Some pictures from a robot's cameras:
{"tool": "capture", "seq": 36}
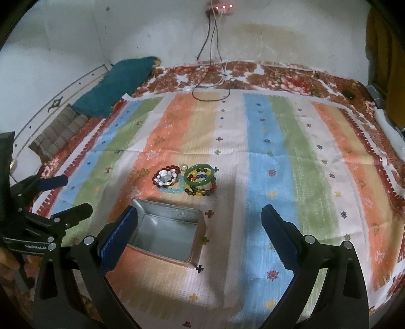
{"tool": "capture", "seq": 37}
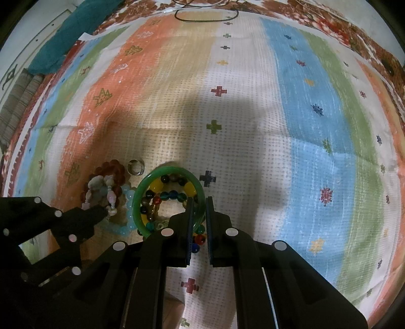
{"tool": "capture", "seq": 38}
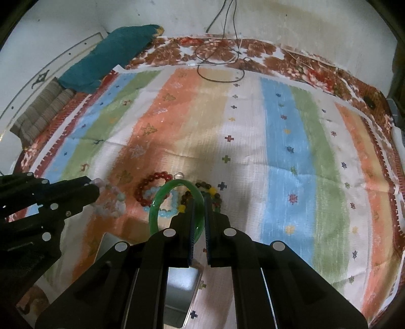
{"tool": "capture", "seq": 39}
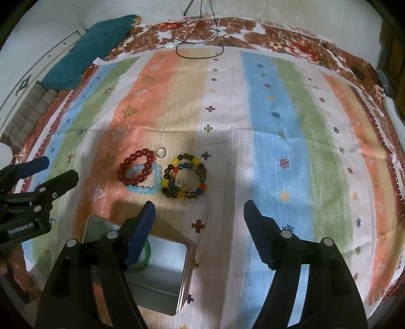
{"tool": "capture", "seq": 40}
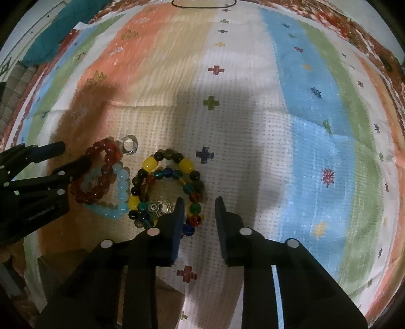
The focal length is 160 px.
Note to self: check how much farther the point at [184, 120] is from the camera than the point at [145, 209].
Around 0.02 m.
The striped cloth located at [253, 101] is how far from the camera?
Around 0.15 m.
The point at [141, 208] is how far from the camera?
Around 0.13 m.
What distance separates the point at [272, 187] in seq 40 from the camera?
Around 0.13 m.
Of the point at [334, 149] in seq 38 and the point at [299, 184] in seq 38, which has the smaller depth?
The point at [299, 184] in seq 38.
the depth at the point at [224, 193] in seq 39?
Around 0.23 m.
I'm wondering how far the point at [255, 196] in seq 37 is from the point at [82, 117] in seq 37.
Around 0.28 m.
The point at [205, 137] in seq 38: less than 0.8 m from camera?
Yep.
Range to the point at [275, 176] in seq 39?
Around 0.24 m.
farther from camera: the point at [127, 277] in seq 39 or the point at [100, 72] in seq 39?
The point at [100, 72] in seq 39.
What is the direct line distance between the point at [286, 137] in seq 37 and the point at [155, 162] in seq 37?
Around 0.15 m.
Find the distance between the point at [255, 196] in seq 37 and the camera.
Around 0.14 m.
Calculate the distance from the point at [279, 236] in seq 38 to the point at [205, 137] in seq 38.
Around 0.25 m.
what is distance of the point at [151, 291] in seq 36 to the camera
Around 0.20 m.
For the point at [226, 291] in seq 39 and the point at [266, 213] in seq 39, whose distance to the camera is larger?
The point at [266, 213] in seq 39.
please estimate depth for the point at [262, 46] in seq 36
Around 0.71 m.
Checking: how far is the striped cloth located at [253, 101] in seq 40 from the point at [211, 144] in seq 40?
Around 0.07 m.
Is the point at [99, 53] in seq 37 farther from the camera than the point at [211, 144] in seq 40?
Yep.
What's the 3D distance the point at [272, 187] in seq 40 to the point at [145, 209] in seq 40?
Around 0.12 m.
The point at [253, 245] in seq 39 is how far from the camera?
Around 0.19 m.
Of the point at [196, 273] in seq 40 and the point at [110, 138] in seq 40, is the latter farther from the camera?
Yep.
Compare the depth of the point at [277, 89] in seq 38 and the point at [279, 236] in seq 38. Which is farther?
The point at [277, 89] in seq 38.
